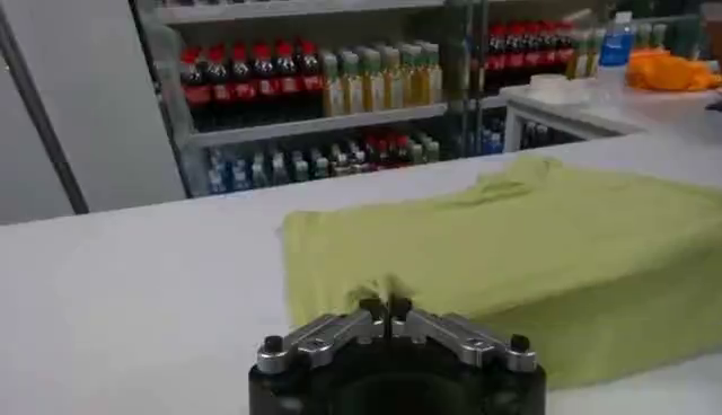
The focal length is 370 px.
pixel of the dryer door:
can't see any dryer door
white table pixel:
(124, 293)
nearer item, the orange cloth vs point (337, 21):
the orange cloth
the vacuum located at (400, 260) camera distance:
not in the image
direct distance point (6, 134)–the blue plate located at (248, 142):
no blue plate in this image
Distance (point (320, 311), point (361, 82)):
42.1 in
